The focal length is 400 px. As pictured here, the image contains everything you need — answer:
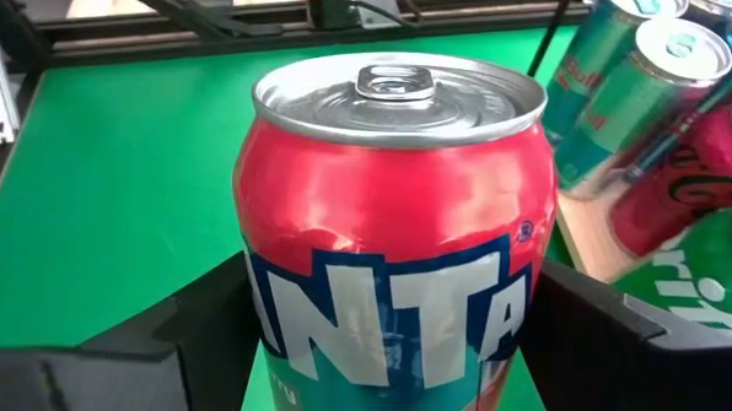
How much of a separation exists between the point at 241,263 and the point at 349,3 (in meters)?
0.44

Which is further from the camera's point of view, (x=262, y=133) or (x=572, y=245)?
(x=572, y=245)

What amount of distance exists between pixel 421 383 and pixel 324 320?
0.073 ft

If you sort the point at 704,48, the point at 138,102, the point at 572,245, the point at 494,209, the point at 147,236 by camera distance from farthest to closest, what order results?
the point at 138,102
the point at 147,236
the point at 572,245
the point at 704,48
the point at 494,209

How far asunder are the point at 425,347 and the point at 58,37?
0.60 m

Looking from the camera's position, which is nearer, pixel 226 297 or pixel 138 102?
pixel 226 297

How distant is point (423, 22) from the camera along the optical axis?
49.2 centimetres

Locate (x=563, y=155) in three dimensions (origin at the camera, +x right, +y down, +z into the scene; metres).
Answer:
(0.156, -0.040, 0.319)

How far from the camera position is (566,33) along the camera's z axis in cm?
47.8

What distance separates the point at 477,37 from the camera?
50.4cm

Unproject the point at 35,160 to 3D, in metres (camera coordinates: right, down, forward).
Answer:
(-0.343, -0.047, 0.399)

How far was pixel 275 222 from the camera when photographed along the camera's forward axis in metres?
0.07

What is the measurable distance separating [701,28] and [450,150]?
27.5cm

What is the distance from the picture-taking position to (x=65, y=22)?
18.45 inches

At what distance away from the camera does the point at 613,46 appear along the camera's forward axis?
0.26 meters

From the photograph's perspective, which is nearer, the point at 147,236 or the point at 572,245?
the point at 572,245

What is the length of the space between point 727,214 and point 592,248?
0.402ft

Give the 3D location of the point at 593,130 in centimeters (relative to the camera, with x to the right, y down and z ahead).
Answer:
(15.9, -5.2, 28.1)

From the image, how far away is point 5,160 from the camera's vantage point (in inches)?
15.63

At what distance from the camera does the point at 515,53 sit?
492 mm

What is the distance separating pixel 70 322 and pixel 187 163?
0.17 m

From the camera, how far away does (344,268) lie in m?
0.06

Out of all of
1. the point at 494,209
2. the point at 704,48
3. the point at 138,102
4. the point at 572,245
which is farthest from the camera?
the point at 138,102
